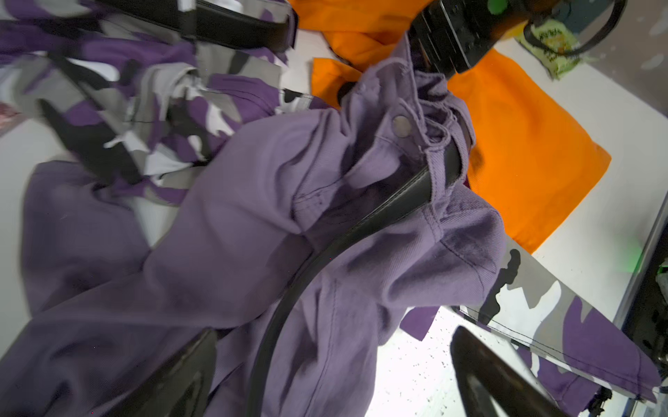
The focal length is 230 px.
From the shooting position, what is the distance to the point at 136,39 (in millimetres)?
250

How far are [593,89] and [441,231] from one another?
1.404 feet

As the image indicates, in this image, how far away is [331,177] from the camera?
21.0cm

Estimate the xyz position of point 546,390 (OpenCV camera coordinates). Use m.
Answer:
(0.232, 0.190, 0.254)

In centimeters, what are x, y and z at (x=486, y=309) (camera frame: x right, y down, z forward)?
(17.8, 11.5, 27.1)

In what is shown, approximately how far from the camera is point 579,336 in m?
0.262

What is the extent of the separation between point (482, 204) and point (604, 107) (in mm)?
366

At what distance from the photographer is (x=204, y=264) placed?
227 mm

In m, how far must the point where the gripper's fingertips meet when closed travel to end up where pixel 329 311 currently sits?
0.121

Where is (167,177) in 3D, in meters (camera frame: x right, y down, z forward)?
(-0.170, -0.025, 0.242)

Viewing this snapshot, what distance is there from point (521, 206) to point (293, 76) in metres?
0.358

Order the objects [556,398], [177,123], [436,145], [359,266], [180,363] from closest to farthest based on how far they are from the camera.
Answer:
1. [180,363]
2. [436,145]
3. [359,266]
4. [177,123]
5. [556,398]

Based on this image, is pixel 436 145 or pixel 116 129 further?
pixel 116 129

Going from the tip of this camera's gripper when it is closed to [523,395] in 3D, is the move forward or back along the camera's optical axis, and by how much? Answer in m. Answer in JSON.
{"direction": "back", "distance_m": 0.033}

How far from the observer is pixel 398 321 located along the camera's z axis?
20.6 cm

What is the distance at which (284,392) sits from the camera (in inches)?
8.97

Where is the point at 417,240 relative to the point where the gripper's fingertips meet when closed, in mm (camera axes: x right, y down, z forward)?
(66, -23, 88)

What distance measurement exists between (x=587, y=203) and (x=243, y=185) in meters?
0.444

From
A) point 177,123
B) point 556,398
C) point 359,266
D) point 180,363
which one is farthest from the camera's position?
point 556,398

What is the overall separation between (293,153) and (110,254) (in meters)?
0.235

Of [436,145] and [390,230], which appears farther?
[390,230]

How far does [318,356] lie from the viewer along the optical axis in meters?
0.209

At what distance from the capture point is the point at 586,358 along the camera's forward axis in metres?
0.255

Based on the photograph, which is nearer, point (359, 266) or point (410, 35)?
point (359, 266)

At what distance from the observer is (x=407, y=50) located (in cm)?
20.5

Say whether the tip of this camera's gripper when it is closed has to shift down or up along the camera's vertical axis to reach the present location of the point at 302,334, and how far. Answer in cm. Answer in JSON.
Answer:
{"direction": "down", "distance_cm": 7.2}

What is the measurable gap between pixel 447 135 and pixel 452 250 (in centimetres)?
9.3
